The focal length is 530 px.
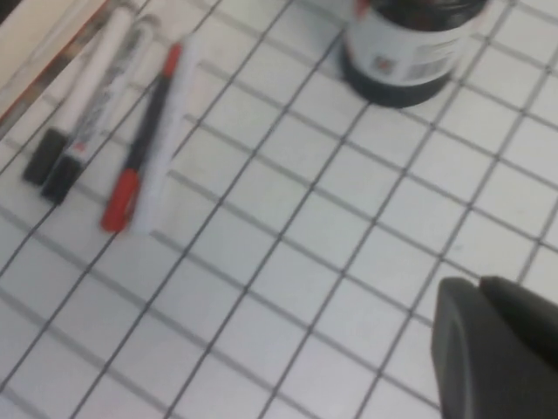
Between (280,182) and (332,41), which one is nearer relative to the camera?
(280,182)

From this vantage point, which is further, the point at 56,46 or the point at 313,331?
the point at 56,46

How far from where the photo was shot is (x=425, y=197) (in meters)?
0.354

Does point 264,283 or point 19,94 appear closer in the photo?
point 264,283

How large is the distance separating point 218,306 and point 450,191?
0.172 metres

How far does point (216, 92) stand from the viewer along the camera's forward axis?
1.278 feet

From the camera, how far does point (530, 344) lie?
0.086m

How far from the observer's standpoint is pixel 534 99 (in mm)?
376

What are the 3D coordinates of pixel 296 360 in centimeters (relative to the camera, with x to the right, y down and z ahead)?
(1.5, 8.8, 32.0)

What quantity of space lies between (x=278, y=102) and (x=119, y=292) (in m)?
0.173

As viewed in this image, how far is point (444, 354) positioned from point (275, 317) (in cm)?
22.3

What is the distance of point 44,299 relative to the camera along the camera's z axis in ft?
1.117

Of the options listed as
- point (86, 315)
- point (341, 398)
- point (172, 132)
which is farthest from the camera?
point (172, 132)

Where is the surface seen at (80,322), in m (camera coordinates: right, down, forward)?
(-0.121, 0.068, 0.335)

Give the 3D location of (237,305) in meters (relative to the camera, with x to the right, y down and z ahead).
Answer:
(-0.022, 0.057, 0.334)

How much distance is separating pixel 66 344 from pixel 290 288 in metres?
0.143

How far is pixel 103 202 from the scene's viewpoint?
363 millimetres

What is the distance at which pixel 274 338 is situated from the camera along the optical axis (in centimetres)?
32.5

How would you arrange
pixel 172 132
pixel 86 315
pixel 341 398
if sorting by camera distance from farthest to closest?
pixel 172 132, pixel 86 315, pixel 341 398

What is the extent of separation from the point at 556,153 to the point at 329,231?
0.540 feet

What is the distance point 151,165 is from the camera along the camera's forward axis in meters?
0.363

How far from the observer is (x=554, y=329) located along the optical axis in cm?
8.9

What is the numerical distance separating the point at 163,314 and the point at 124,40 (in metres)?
0.209
